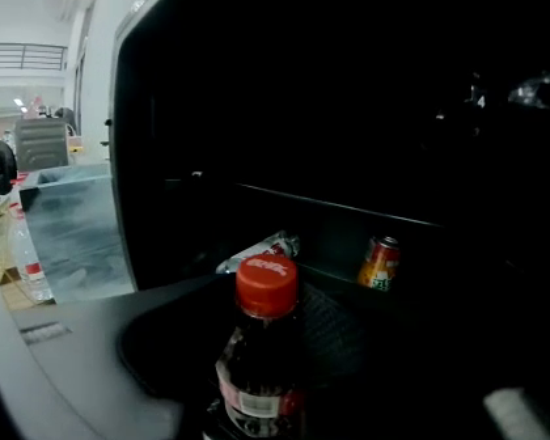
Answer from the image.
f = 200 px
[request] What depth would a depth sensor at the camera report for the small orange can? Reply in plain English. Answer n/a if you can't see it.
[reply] Along the camera's viewing axis, the small orange can is 30.2 centimetres out.
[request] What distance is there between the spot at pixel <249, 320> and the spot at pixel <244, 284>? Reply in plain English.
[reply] The 3D distance between the spot at pixel <249, 320> and the spot at pixel <244, 284> comes to 2.0 centimetres.
